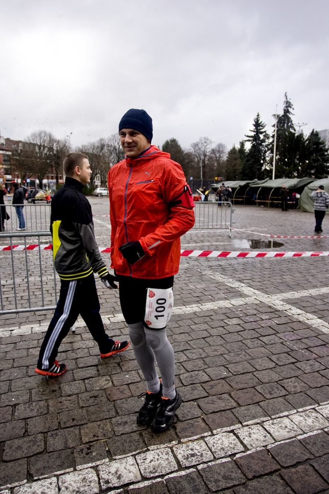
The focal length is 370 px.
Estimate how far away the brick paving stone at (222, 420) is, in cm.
264.3
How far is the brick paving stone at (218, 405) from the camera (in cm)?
284.2
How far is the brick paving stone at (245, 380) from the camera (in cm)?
314.8
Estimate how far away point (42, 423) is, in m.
2.625
